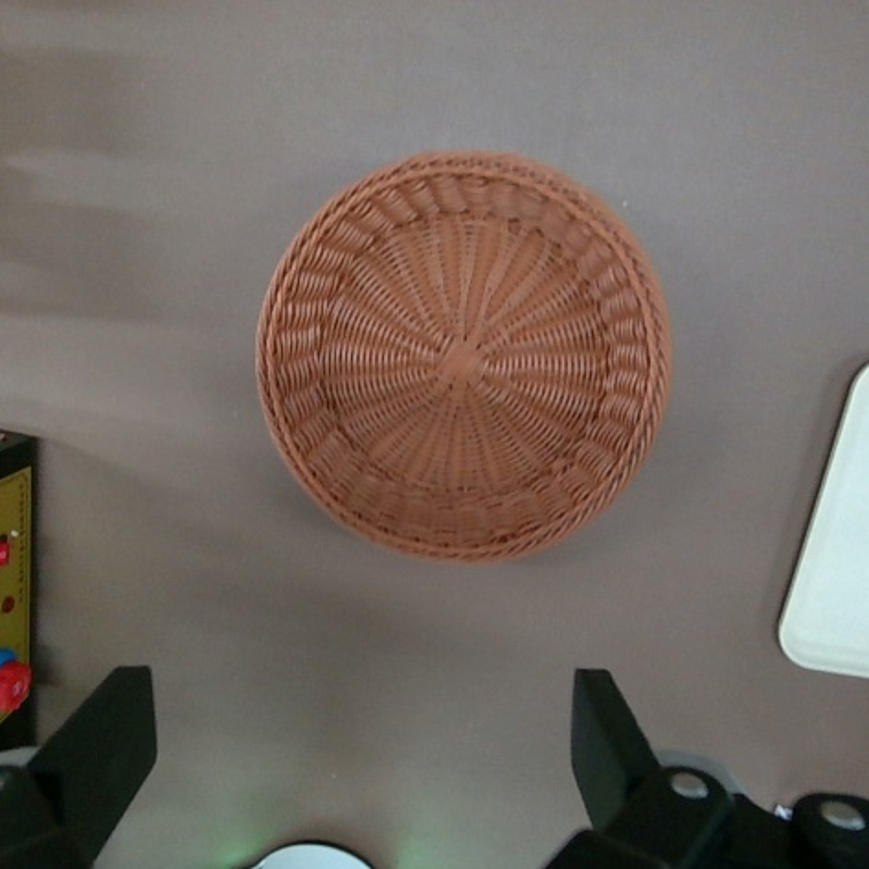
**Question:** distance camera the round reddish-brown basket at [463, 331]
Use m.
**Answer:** 0.537 m

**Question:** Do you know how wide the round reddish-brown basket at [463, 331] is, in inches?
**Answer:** 11.3 in

